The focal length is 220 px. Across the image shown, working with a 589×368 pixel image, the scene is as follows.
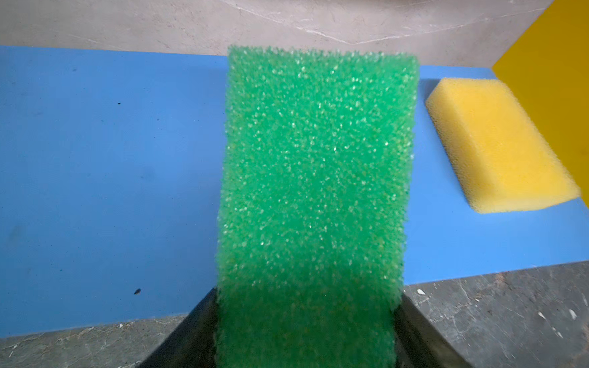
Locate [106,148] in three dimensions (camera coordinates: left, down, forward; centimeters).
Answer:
(13.1, -2.4, 16.2)

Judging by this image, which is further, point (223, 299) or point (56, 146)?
point (56, 146)

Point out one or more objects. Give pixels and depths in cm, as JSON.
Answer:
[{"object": "bright green sponge", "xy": [313, 188], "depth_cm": 6.6}, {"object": "board", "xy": [88, 154], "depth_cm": 15.9}]

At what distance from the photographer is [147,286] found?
0.130 metres

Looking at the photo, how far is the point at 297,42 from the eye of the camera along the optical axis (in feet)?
1.219

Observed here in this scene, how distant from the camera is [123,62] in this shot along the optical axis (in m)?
0.196

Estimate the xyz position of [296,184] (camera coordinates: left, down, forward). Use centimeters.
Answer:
(-0.1, 0.0, 6.7)

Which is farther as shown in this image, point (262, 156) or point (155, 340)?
point (155, 340)

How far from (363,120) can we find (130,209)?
151mm

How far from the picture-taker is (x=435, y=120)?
20.0 cm

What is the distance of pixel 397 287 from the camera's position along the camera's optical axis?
0.067 metres

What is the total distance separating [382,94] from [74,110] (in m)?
0.220

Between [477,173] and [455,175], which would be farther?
[455,175]

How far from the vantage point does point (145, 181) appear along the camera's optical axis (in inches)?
6.07

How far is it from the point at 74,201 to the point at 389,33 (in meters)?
0.454

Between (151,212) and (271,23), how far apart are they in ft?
1.064

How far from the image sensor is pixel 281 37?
0.362 meters

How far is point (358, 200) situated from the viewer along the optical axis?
2.59 inches
